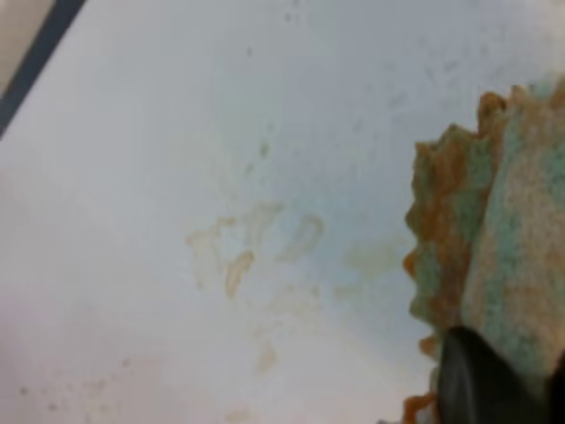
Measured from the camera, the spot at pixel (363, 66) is 205 millimeters away.
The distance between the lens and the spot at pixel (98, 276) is 241 millimeters.
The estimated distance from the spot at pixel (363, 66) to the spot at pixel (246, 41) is 60 millimeters.
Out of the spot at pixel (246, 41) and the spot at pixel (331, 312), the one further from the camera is the spot at pixel (246, 41).
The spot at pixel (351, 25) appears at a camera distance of 213 millimeters.
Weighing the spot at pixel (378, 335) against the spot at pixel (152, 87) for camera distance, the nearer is the spot at pixel (378, 335).
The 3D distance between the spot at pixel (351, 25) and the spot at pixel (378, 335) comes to 121 millimeters.
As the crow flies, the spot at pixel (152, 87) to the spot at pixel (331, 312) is 145 millimeters.
